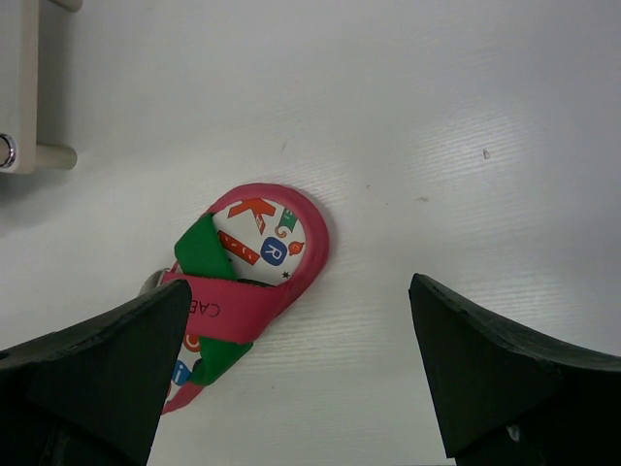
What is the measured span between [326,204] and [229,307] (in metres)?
0.117

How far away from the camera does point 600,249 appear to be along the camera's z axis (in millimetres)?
270

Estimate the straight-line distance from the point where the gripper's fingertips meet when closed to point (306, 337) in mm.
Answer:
203

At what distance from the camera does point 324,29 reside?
1.026ft

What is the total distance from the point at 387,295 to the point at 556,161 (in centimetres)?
15.9

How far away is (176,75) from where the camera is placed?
0.356 m

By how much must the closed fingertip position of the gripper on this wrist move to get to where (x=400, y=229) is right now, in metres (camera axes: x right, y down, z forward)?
(0.076, -0.024, 0.160)

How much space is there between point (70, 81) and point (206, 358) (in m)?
0.319

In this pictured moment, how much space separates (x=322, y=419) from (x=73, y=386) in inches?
11.90

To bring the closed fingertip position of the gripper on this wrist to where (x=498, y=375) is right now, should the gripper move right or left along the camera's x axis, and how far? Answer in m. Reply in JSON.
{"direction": "right", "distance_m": 0.044}

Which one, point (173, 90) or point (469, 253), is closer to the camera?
point (469, 253)

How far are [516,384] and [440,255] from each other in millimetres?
238

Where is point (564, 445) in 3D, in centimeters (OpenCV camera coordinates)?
(4.2, 3.4, 6.2)

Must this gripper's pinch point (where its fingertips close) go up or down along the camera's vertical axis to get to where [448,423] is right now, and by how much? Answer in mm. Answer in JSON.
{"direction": "down", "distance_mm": 35}

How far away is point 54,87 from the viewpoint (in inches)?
15.68

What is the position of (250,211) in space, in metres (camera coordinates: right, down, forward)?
(-0.049, -0.020, 0.309)

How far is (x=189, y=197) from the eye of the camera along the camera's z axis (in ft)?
1.188

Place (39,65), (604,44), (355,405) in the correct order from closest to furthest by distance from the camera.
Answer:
(604,44), (355,405), (39,65)

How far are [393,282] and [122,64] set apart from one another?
13.01 inches

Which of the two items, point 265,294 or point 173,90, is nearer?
point 265,294

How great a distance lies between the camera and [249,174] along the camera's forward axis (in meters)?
0.343

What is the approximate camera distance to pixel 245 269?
0.314 meters

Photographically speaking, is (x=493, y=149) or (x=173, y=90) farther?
(x=173, y=90)

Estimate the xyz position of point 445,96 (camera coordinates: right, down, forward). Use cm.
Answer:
(10.2, -10.6, 29.1)

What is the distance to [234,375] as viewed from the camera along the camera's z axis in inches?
14.34

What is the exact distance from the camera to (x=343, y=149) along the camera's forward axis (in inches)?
12.48

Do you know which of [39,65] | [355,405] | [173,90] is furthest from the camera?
[39,65]
